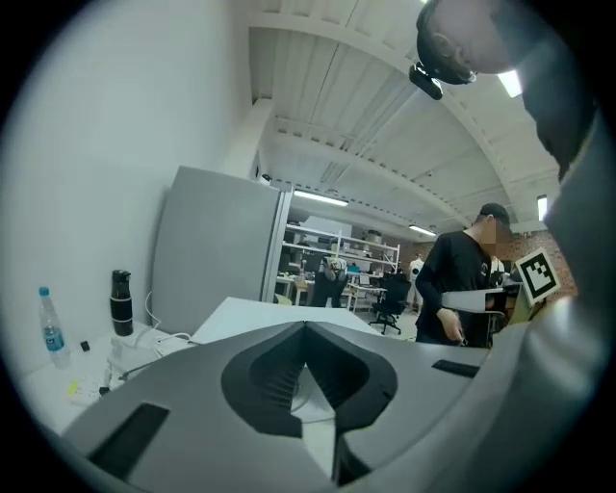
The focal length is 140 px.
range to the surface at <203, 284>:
52 centimetres
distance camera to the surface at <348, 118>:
146 centimetres
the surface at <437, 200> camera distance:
256 centimetres
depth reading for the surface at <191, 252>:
51 centimetres
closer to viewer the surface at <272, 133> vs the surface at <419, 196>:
the surface at <272, 133>
